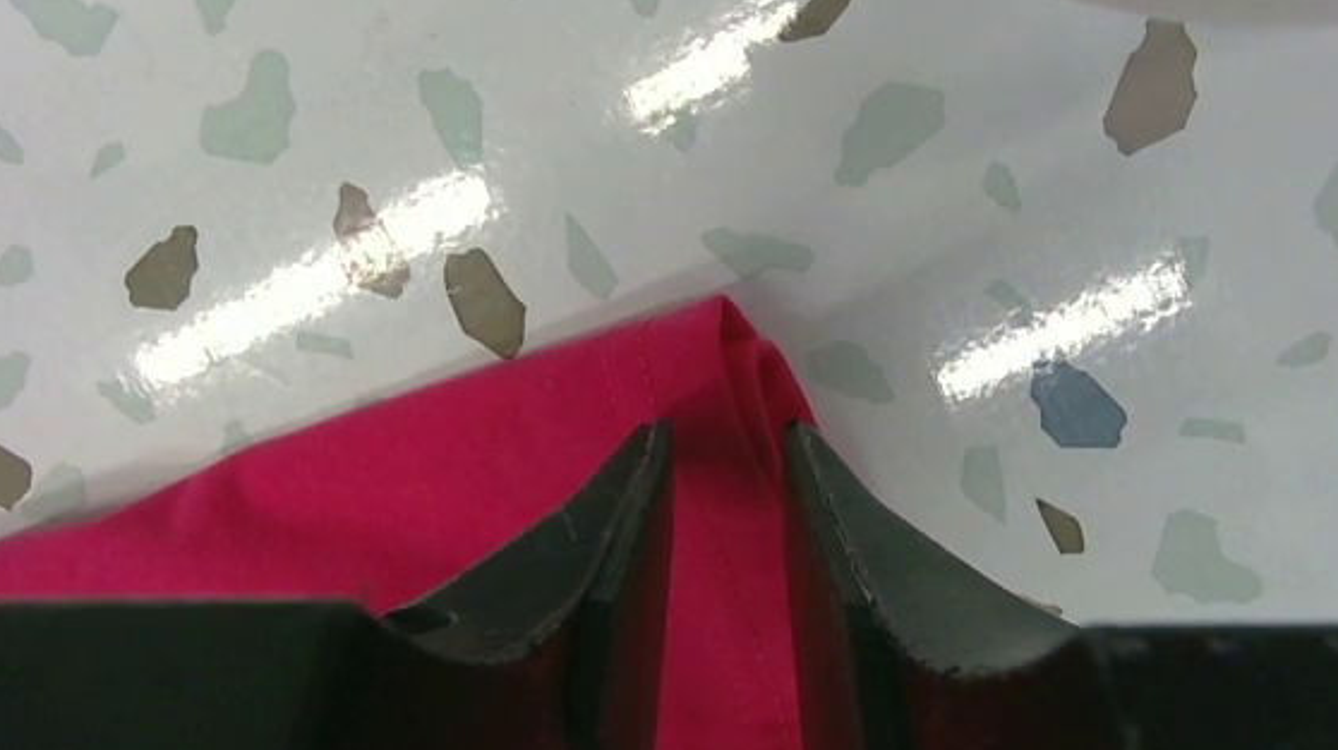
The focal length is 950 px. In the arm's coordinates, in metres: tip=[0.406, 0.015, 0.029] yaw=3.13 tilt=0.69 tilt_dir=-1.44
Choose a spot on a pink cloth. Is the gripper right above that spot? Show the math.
Pink cloth: at (387, 499)
Where the gripper would land: (732, 431)
Error right in the picture ≈ -0.063 m
Error up in the picture ≈ -0.015 m
Picture right, in the arm's axes = (cos(yaw), sin(yaw)) = (cos(3.13), sin(3.13)) = (-1.000, 0.012)
Picture up, in the arm's axes = (-sin(yaw), cos(yaw)) = (-0.012, -1.000)
Move = error right · picture right + error up · picture up = -0.063 · (-1.000, 0.012) + (-0.015) · (-0.012, -1.000) = (0.063, 0.014) m
Target = tip + move = (0.406, 0.015) + (0.063, 0.014) = (0.469, 0.029) m
Distance to move = √(0.063² + 0.014²) = 0.065 m
Lined up (within 0.02 m)? 0.065 ≥ 0.02, so no
